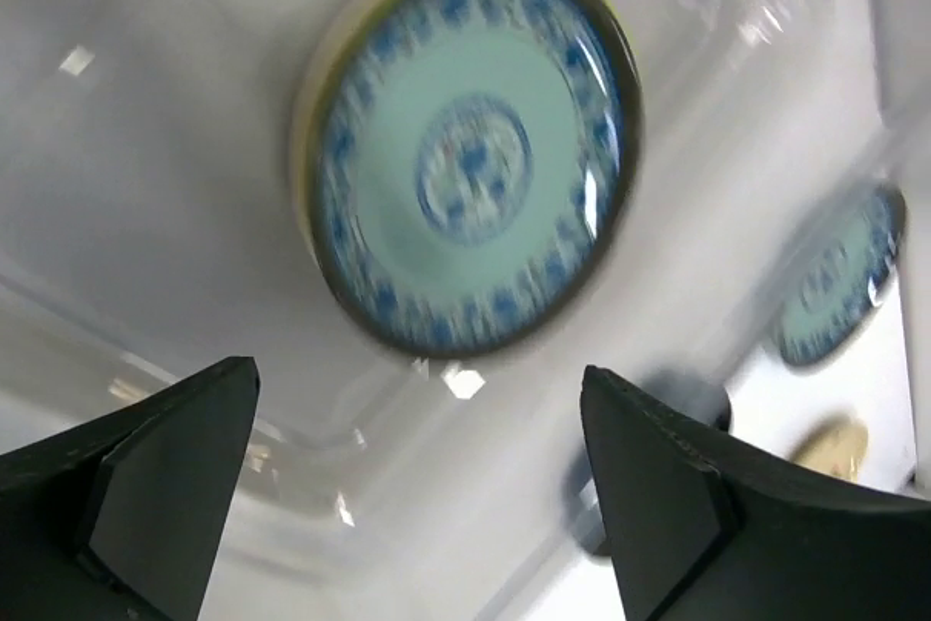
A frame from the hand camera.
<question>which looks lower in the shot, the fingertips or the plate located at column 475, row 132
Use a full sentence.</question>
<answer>The fingertips are lower in the shot.</answer>
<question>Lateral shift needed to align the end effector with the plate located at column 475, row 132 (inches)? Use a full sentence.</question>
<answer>The left/right displacement of the plate located at column 475, row 132 relative to the tool tip is 0.7 in right.</answer>
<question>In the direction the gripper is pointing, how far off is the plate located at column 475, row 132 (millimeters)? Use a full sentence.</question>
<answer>Along where the gripper points, the separation between its tips and the plate located at column 475, row 132 is 108 mm.</answer>
